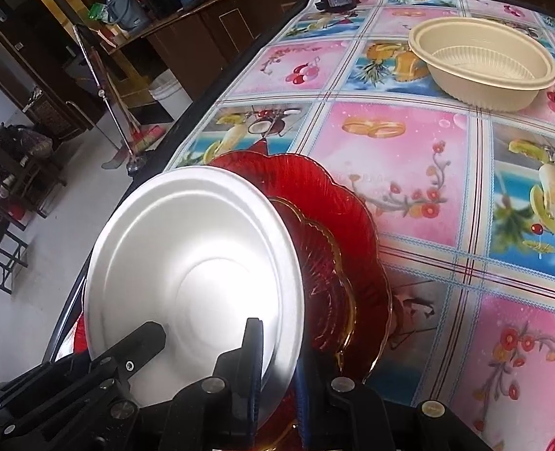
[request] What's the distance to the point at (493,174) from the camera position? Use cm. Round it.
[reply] 17
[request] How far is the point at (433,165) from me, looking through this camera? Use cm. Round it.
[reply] 19
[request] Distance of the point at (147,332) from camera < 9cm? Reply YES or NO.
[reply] NO.
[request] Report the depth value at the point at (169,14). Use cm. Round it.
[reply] 121
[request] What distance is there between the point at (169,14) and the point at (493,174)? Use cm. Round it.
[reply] 167
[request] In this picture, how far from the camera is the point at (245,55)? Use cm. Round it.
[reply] 41
